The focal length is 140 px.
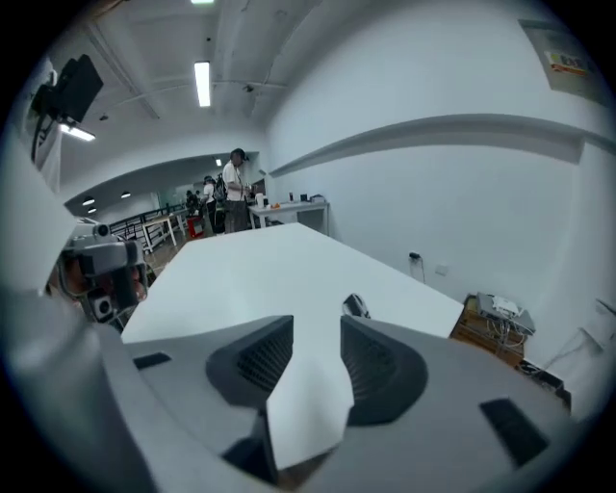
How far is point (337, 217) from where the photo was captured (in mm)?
2018

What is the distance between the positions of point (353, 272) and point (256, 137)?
185.66 inches

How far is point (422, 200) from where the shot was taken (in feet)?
3.338

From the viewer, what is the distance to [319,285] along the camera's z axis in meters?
0.308

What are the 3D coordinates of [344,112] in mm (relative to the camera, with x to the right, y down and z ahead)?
(368, -1444, 1240)

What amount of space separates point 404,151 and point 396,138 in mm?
159

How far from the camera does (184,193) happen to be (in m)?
4.642

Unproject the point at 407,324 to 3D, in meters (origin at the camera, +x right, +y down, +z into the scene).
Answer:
(0.156, 0.128, 0.190)

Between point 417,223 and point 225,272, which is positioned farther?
point 417,223

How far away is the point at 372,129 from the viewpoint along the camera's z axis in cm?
105.2

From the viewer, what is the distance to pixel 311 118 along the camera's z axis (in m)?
1.729

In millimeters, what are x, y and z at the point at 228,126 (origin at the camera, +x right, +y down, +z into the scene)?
(-2243, -3228, 3016)

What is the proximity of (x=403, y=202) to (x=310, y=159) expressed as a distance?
1.715 m

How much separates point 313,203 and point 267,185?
9.400ft

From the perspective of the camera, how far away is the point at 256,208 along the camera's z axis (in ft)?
6.377

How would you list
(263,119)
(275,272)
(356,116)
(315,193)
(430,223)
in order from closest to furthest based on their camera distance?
(275,272) < (430,223) < (356,116) < (315,193) < (263,119)

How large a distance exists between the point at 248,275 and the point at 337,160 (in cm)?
190.2

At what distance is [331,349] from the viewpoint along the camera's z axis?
0.556 feet

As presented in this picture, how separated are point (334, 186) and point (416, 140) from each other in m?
1.166

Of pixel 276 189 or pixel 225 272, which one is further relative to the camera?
pixel 276 189

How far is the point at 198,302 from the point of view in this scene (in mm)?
246

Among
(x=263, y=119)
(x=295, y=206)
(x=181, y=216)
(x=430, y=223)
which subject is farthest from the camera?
(x=181, y=216)

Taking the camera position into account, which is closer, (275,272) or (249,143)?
(275,272)
